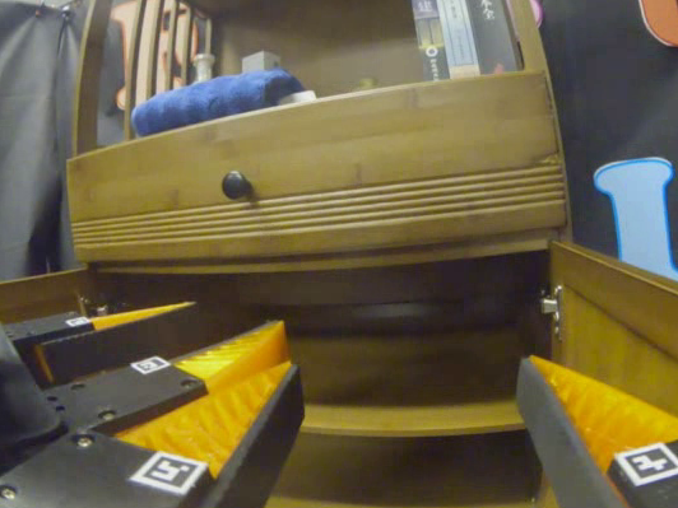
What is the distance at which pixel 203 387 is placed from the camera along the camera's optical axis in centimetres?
10.3

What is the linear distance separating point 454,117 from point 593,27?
48.9 cm

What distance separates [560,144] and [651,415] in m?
0.237

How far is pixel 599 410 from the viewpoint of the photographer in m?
0.084

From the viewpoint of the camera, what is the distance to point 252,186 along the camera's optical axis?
30.7cm

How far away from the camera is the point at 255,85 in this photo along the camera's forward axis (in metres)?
0.298

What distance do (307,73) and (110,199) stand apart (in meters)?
0.364

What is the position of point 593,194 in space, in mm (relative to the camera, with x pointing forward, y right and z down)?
(532, 389, -96)

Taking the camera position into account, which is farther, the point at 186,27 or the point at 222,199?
the point at 186,27

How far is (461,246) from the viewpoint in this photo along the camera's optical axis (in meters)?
0.294

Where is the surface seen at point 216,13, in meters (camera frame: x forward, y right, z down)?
(0.556, -0.229, -0.445)

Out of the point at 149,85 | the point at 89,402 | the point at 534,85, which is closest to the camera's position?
the point at 89,402

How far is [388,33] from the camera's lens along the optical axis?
508 mm

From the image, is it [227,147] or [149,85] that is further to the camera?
[149,85]

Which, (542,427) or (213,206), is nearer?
(542,427)

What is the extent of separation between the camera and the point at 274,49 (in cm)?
55.7

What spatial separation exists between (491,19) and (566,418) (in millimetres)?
388

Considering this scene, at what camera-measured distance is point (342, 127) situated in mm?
284

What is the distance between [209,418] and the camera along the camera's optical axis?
0.094m

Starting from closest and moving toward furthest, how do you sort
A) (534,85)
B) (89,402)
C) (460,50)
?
(89,402) → (534,85) → (460,50)

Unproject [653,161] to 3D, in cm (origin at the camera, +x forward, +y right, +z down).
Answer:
(48.8, 49.3, -15.3)

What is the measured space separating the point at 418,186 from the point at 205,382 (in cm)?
22.2

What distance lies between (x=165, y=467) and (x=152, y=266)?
1.064 ft
